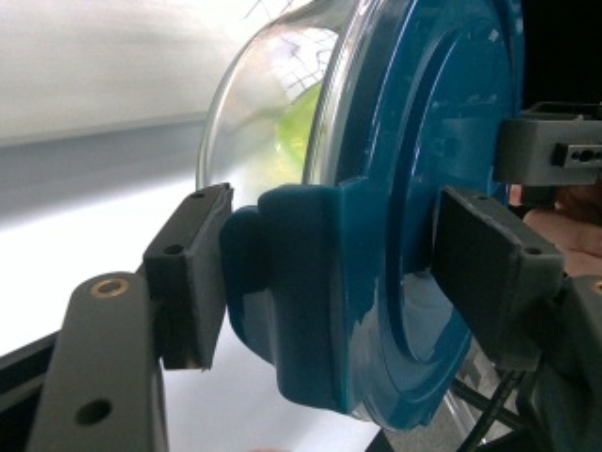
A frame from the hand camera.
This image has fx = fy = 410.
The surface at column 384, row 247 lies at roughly 9.5 centimeters from the camera.
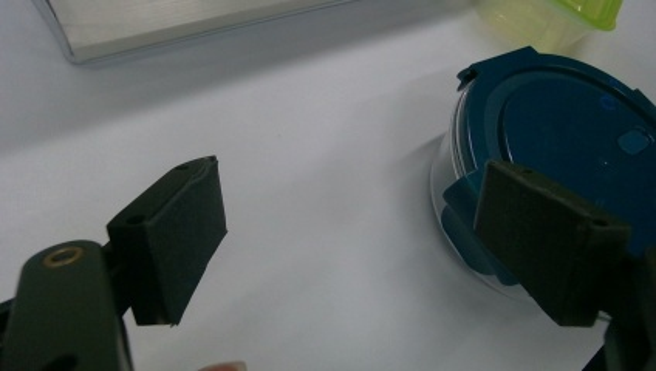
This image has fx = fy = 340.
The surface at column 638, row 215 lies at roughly 15.6 centimeters from the camera.
